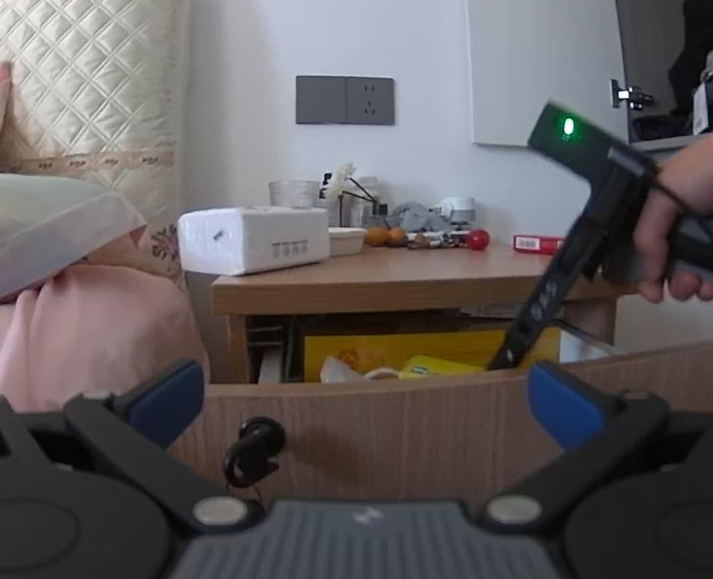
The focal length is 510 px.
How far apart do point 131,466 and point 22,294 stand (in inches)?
14.62

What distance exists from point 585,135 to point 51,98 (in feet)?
2.380

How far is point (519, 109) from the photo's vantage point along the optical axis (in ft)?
2.800

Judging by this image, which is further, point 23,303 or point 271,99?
point 271,99

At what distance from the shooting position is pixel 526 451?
0.265 meters

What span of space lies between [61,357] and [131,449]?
0.965 ft

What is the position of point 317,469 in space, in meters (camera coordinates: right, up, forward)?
(-0.021, -0.095, 0.252)

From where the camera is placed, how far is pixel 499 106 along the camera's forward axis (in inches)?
33.40

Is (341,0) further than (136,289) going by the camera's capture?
Yes

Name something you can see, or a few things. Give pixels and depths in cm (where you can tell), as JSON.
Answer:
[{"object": "tissue pack", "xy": [254, 237], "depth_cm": 44.1}, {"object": "red ball", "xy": [477, 239], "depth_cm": 66.4}, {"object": "yellow box", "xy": [430, 367]}, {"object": "dark knob", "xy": [254, 449], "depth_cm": 22.2}]

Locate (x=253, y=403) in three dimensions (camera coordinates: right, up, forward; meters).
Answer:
(-0.051, -0.057, 0.241)

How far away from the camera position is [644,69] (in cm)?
87.0

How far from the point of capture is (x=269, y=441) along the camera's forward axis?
234mm

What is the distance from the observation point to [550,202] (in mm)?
918

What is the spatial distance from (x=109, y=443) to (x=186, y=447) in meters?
0.184

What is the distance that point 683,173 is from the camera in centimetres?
23.9

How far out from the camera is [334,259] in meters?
0.586

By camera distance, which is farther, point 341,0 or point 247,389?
point 341,0
